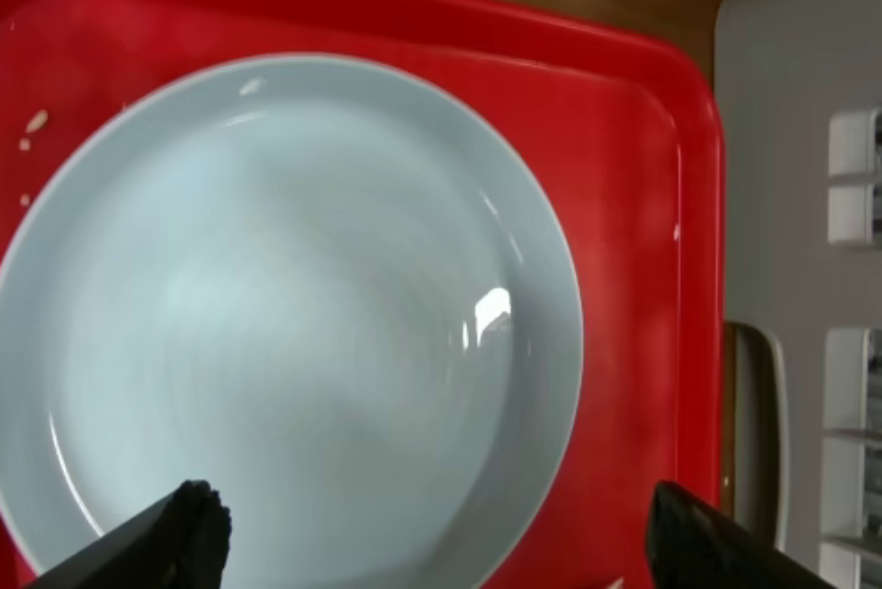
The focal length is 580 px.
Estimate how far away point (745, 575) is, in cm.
6.5
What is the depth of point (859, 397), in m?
0.26
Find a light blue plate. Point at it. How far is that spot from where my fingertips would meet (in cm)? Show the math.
Where the fingertips would meet: pixel (431, 511), depth ≈ 9.5 cm
Light blue plate: pixel (285, 312), depth ≈ 18.0 cm
Ahead = object depth - fingertip depth = 18.0 - 9.5 = 8.5 cm
Right of the fingertips ≈ -4.7 cm
Down from the fingertips ≈ -3.2 cm
Straight-line distance = √(ahead² + right² + down²) = √(8.5² + (-4.7)² + (-3.2)²) = 10.2 cm
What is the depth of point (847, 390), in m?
0.26
